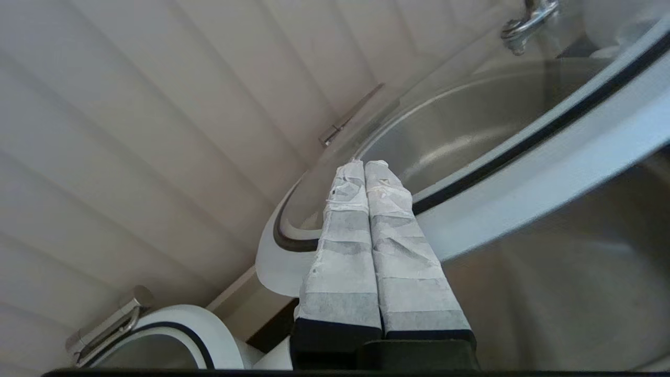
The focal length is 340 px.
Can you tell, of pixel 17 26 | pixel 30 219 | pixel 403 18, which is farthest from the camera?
pixel 403 18

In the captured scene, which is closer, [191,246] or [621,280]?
[621,280]

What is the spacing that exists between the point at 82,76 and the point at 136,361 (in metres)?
0.31

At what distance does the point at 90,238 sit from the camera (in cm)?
39.0

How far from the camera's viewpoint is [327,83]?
427mm

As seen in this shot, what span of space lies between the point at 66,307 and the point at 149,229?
0.14 m

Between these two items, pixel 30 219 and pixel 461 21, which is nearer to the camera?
pixel 30 219

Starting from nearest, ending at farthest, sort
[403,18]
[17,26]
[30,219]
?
1. [17,26]
2. [30,219]
3. [403,18]

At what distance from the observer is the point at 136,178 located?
0.38m

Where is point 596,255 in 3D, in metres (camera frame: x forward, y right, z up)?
(0.305, 0.236, -0.057)

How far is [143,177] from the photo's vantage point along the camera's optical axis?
38.3 cm

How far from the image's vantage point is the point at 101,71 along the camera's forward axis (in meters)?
0.32

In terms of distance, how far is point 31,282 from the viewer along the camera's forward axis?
38.4 centimetres

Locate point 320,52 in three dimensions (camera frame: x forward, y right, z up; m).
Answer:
(0.403, -0.018, 0.166)

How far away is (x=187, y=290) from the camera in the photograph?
488 millimetres

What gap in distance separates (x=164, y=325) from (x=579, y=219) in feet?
1.43

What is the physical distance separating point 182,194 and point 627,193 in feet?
1.53

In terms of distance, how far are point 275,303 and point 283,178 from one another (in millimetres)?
172

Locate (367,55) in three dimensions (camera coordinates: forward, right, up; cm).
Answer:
(43.1, 4.0, 17.4)

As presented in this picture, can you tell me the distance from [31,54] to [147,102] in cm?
9.3

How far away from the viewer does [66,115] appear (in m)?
0.32

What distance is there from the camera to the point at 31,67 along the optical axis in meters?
0.29
